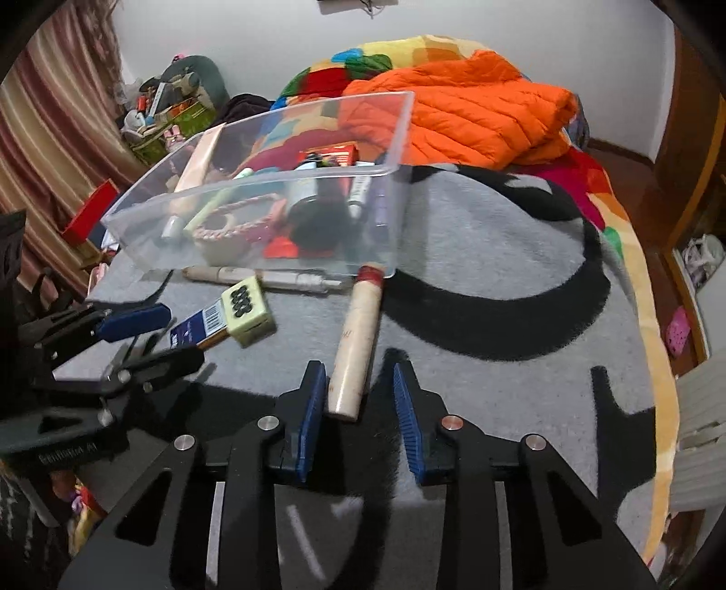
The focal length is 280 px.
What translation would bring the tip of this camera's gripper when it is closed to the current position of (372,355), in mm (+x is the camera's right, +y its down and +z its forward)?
(7, -10, 7)

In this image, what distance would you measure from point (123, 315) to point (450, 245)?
22.3 cm

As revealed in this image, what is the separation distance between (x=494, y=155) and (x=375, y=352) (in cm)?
36.0

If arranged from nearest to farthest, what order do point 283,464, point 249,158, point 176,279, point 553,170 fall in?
point 283,464
point 176,279
point 249,158
point 553,170

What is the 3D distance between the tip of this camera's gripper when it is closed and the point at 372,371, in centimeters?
0.7

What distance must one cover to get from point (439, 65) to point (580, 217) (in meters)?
0.49

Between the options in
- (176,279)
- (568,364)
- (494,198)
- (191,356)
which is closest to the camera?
(568,364)

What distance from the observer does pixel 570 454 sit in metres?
0.09

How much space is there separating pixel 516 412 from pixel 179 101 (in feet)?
6.79

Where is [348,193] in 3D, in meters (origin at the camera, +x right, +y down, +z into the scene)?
(-0.004, -0.047, 0.118)

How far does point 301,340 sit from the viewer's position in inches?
5.83

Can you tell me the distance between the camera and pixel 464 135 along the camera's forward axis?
34.9 cm

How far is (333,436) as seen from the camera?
0.11 meters

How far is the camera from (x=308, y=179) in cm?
11.4

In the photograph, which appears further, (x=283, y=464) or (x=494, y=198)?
(x=494, y=198)

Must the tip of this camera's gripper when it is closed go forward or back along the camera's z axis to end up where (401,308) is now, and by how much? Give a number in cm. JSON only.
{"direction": "forward", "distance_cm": 2.1}

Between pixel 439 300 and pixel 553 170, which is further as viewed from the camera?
pixel 553 170

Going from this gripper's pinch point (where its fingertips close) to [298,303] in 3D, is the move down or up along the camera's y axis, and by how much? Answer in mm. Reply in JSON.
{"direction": "up", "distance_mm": 35}

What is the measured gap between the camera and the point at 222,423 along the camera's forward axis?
0.405 ft

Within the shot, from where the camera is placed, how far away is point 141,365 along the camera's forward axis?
10.7 centimetres

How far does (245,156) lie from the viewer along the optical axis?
26.8cm

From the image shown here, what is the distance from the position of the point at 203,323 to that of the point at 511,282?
0.624 feet

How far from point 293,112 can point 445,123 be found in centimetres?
27.1

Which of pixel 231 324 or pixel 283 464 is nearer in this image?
pixel 283 464

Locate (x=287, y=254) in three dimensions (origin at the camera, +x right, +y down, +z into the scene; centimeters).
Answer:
(-4.2, -2.8, 16.3)

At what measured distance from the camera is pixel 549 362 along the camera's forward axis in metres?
0.12

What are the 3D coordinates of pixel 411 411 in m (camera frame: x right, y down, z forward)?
(0.017, 0.035, 0.082)
